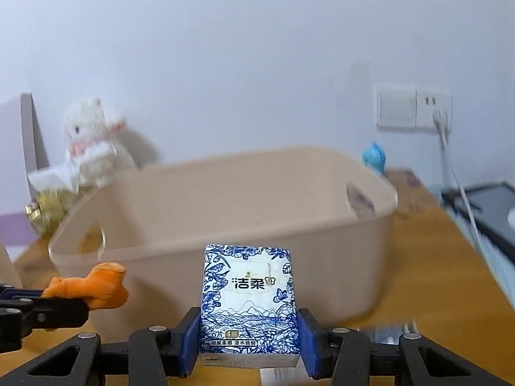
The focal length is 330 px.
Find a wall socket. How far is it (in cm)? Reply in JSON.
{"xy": [430, 98], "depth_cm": 51.3}
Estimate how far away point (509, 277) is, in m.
0.374
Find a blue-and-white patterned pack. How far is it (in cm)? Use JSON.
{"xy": [249, 327], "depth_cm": 12.4}
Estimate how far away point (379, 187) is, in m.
0.264
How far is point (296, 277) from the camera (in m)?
0.229
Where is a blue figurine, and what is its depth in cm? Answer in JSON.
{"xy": [372, 156], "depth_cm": 52.3}
